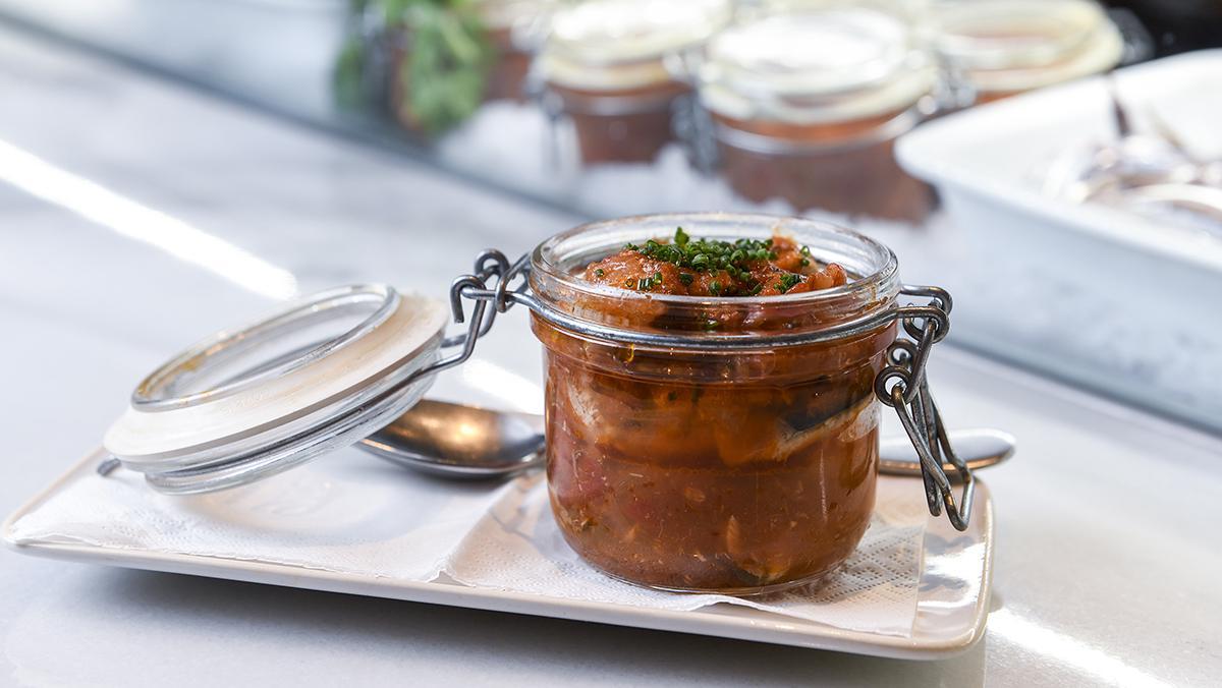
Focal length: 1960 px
Prompt: I need the length of the glass jar lid @ 279,390.
Response: About 8.1 cm

Prompt: Depth estimate for the glass jar @ 714,413, please.
Response: About 40.3 cm

Prompt: Report the longest visible dimension of the metal spoon.
Response: About 16.0 cm

Prompt: Which is the more faraway one, the wire bail closure @ 887,382 or the blurred glass jar in background @ 818,110?
Response: The blurred glass jar in background

Prompt: To grasp the blurred glass jar in background @ 818,110, what opening width is needed?
Response: About 9.0 cm

Prompt: distance the glass jar lid @ 279,390 and the white paper napkin @ 450,537
Response: About 5.1 cm

